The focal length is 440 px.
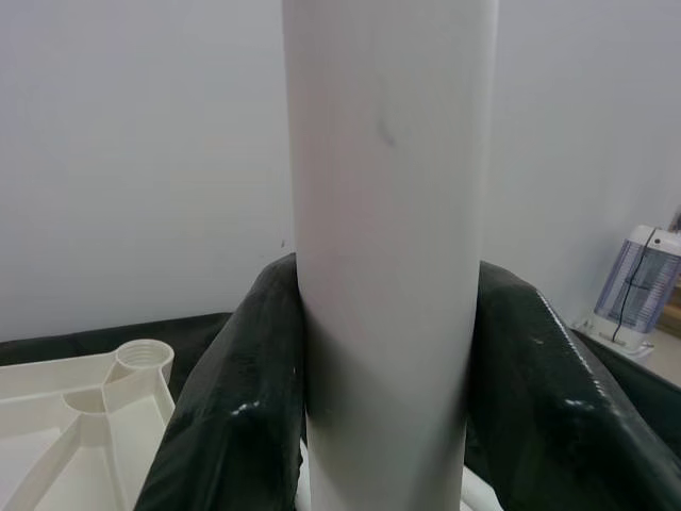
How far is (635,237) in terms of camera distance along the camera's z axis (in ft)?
2.97

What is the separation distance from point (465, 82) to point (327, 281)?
36mm

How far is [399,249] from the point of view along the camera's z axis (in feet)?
0.21

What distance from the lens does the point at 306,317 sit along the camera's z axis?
0.07 metres

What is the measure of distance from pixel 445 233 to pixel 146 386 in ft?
1.48

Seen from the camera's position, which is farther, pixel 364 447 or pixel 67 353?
pixel 67 353

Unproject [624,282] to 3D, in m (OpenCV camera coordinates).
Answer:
(0.597, 0.057, 0.922)

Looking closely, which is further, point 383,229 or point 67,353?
point 67,353

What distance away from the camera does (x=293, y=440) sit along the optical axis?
0.199 ft

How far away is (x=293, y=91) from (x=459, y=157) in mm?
28

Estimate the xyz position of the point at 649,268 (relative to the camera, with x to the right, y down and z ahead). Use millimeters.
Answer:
(626, 26, 884)

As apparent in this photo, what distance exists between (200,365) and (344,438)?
2.9 cm

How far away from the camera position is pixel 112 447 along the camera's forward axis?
1.205ft

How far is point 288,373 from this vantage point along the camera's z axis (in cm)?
6.1

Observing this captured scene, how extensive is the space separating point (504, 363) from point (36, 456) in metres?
0.42

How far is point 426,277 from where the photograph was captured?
0.214 feet

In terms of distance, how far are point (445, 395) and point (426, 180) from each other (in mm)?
36

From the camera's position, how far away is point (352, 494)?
3.13 inches

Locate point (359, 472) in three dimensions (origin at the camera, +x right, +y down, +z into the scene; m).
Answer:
(0.003, 0.038, 0.077)

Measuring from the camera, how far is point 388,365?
68 mm
